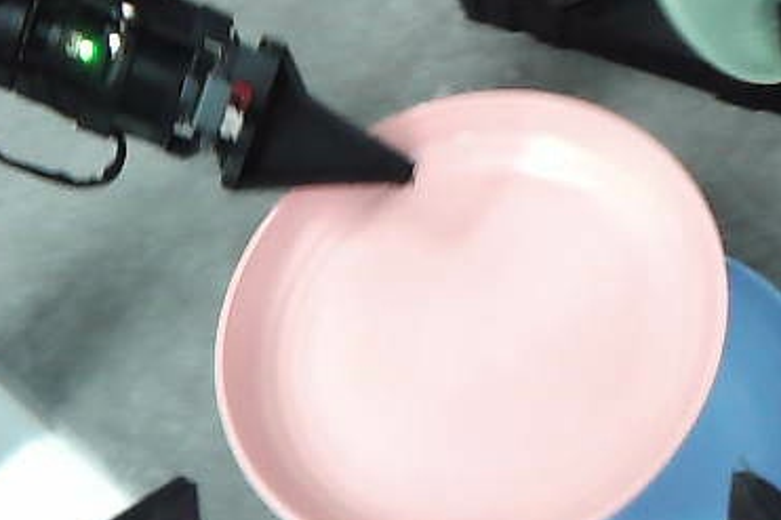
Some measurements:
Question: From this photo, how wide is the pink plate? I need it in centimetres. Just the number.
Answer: 19.7

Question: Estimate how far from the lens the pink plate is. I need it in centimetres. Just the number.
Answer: 37.1

